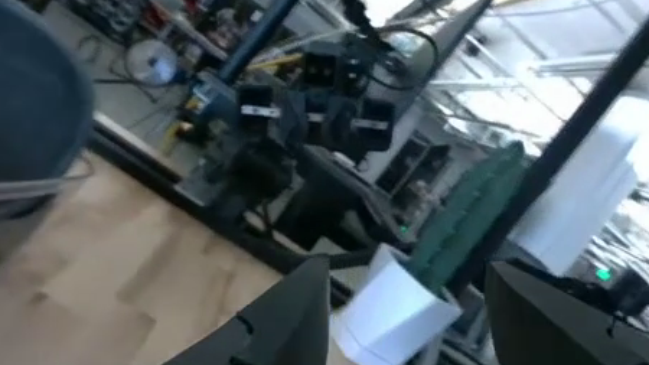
The estimated depth of point (169, 342) from the camera is 41.7 cm.
Of point (31, 253) and point (365, 51), the shallower in depth is point (31, 253).
The image puts point (296, 133) at a depth of 56.1 cm.
